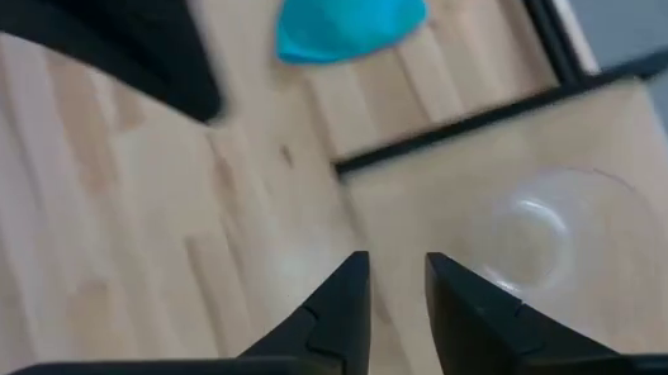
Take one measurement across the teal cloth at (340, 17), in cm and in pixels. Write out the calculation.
True size ≈ 14.7 cm
Edge pixels: (279, 17), (425, 17)
Size in pixels = 425 − 279 = 146 px
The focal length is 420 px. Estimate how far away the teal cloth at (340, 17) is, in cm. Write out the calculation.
Distance = focal length × true size ÷ size in pixels = 420 × 14.7 ÷ 146 = 42.3 cm
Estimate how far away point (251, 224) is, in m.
0.412
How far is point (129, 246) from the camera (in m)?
0.417
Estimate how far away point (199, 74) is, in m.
0.135
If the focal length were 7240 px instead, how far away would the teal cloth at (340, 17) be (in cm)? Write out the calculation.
Distance = focal length × true size ÷ size in pixels = 7240 × 14.7 ÷ 146 = 729.0 cm
